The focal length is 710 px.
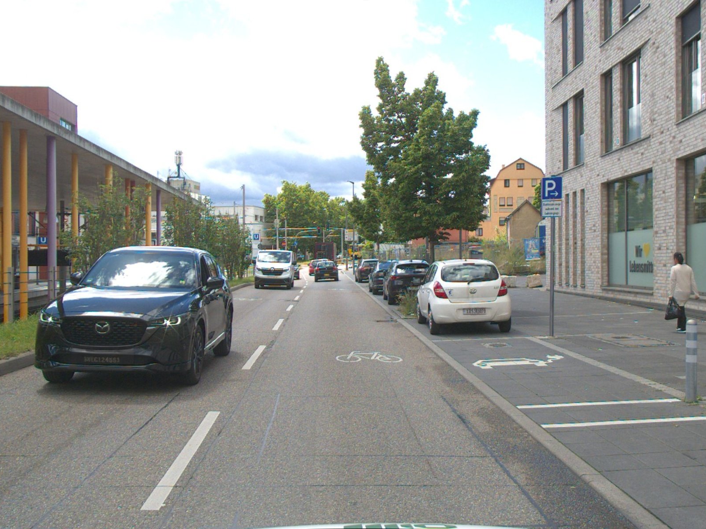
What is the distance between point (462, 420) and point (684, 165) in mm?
13269

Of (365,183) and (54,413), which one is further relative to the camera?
(365,183)

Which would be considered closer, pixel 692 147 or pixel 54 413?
pixel 54 413

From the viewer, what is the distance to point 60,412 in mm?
7278

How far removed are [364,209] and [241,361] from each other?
28.3 metres

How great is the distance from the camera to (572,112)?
26299 millimetres

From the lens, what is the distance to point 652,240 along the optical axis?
65.2 ft

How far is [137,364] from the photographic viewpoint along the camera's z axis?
8454 millimetres

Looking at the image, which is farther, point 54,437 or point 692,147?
point 692,147

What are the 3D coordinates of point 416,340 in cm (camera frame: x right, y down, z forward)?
(126, 143, 1416)

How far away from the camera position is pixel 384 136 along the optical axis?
2066cm

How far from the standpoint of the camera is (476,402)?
26.0ft

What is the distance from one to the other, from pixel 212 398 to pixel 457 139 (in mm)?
12297

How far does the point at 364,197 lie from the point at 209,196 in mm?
10821

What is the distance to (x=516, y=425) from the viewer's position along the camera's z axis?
22.9 feet

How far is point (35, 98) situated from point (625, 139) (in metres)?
56.5

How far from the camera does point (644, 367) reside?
9701 mm

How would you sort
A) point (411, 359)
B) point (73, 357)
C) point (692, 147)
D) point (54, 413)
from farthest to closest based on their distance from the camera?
point (692, 147) > point (411, 359) > point (73, 357) > point (54, 413)

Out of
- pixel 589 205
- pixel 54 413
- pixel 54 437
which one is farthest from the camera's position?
pixel 589 205

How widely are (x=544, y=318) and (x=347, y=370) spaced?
8994 millimetres

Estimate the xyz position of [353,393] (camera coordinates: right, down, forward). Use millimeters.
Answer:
(4, 1459, 8485)

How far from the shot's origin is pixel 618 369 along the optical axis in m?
9.68

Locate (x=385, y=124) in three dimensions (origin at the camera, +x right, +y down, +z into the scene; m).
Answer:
(0.96, -3.90, 20.70)
